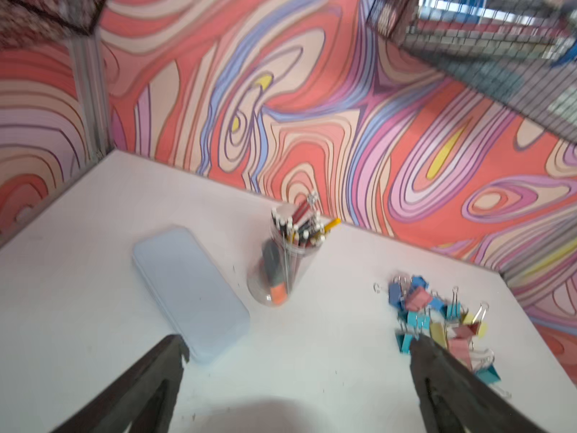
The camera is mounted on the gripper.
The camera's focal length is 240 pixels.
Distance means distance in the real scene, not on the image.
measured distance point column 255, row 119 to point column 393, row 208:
42 centimetres
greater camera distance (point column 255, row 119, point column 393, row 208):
point column 393, row 208
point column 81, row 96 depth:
47 centimetres
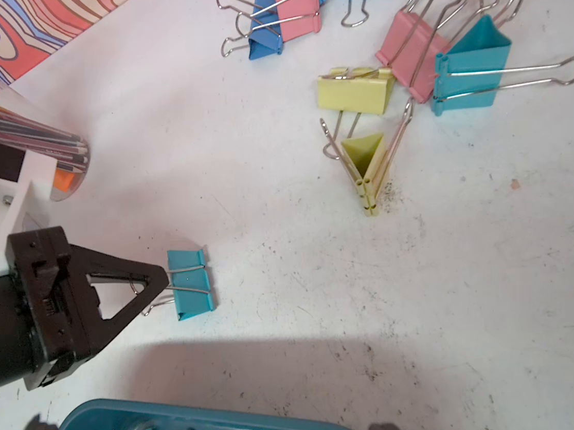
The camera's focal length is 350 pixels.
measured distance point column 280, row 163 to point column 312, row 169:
3 centimetres
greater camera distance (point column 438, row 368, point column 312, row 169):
point column 312, row 169
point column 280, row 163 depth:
31 centimetres
